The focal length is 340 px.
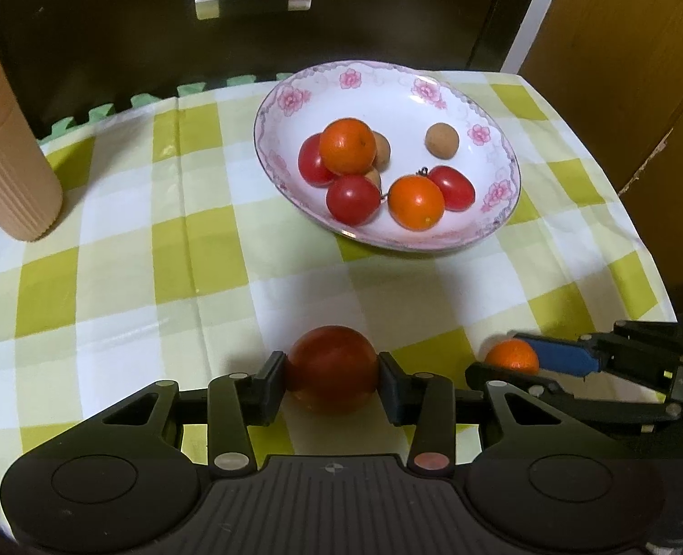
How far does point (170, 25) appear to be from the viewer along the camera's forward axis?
19.2 cm

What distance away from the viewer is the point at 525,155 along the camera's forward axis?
0.265m

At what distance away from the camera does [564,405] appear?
0.330ft

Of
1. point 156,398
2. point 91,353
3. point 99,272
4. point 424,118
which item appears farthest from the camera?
point 424,118

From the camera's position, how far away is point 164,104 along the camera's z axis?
0.233 m

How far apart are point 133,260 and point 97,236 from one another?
0.039 metres

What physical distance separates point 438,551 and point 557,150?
360 millimetres

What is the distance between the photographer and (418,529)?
4.2 cm

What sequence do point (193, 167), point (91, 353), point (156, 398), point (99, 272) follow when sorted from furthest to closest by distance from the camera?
point (193, 167) > point (99, 272) > point (91, 353) > point (156, 398)

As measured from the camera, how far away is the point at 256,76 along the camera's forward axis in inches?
10.43

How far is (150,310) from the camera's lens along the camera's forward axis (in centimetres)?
16.6

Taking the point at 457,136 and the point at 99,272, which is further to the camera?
the point at 457,136

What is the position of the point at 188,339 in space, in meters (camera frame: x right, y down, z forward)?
(-0.081, 0.032, 0.164)

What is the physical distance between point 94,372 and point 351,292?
0.507ft

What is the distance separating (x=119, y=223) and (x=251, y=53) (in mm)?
184

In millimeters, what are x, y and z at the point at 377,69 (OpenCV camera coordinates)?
(31, -173, 242)

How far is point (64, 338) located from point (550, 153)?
1.380ft

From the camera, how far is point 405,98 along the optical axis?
0.824 feet

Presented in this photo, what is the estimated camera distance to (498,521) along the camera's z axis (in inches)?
1.60

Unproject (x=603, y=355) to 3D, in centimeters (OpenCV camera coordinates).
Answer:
(13.1, 3.8, 12.8)

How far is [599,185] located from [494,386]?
31.0cm

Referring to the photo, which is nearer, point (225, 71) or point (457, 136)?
point (457, 136)

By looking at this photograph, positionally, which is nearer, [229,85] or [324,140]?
[324,140]
